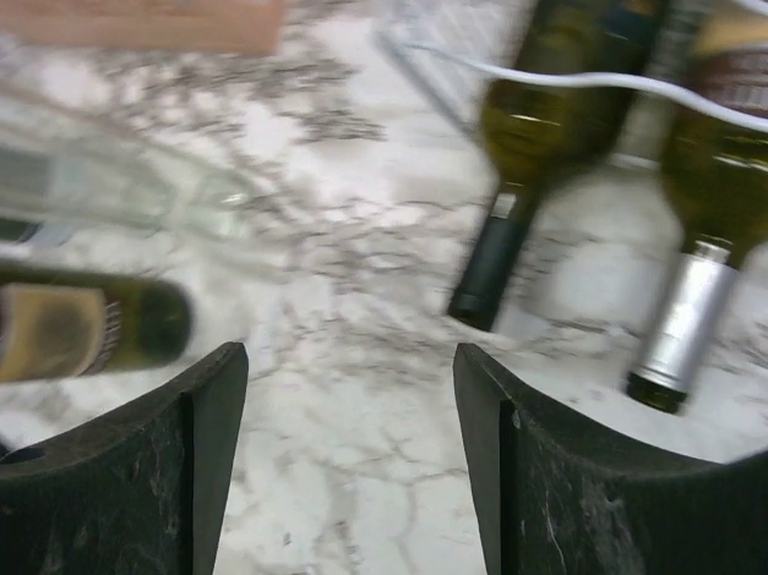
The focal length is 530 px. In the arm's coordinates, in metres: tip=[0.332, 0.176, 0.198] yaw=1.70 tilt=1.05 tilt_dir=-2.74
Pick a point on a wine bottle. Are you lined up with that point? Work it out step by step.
Wine bottle: pixel (550, 126)
Going straight down, the gripper lands at: (497, 348)
Gap right in the image ≈ 0.044 m
Gap up in the image ≈ 0.102 m
Image right, in the arm's axes = (cos(yaw), sin(yaw)) = (cos(1.70), sin(1.70)) = (-0.129, 0.992)
Image up, in the arm's axes = (-sin(yaw), cos(yaw)) = (-0.992, -0.129)
Move = gap right × image right + gap up × image up = 0.044 × (-0.129, 0.992) + 0.102 × (-0.992, -0.129) = (-0.107, 0.030) m
New position = tip + move = (0.332, 0.176) + (-0.107, 0.030) = (0.225, 0.206) m
Distance to move = √((-0.107)² + 0.030²) = 0.111 m
Lined up (within 0.02 m)? 0.111 ≥ 0.02, so no
